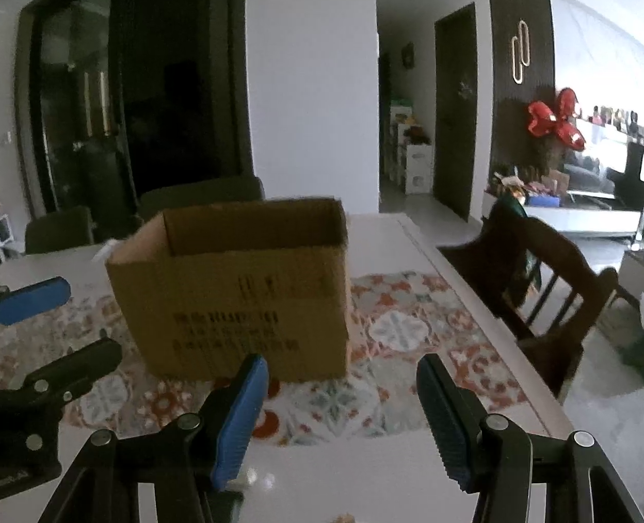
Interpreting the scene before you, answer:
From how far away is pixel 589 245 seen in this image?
212.6 cm

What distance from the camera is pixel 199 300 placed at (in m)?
0.266

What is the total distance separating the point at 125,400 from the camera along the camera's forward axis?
286 millimetres

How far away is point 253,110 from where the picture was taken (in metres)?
1.312

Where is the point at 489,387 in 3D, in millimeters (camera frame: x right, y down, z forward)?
(174, 131, 280)

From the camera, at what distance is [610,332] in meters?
1.196

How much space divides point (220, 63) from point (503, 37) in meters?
2.087

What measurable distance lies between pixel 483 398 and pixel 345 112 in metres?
1.358

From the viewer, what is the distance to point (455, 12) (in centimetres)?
216.0

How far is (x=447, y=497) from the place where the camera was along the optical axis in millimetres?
184

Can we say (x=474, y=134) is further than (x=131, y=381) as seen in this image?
Yes

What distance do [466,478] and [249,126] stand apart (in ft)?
4.920

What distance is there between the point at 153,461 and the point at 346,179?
4.963 ft

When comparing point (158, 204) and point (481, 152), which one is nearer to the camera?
point (158, 204)

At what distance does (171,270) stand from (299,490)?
210mm

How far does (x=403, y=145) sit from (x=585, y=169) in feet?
6.743

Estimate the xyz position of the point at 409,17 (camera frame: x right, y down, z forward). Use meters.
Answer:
(1.016, -3.031, 2.965)

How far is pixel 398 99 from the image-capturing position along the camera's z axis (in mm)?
3817

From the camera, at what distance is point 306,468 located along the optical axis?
224 mm

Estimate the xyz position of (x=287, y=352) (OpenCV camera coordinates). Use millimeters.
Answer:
(-34, 86, 293)

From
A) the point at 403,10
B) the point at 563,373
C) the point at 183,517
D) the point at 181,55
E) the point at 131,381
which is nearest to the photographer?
the point at 183,517

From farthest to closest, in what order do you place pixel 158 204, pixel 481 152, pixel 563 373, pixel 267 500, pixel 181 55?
pixel 481 152 → pixel 181 55 → pixel 158 204 → pixel 563 373 → pixel 267 500

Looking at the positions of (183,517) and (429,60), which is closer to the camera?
(183,517)
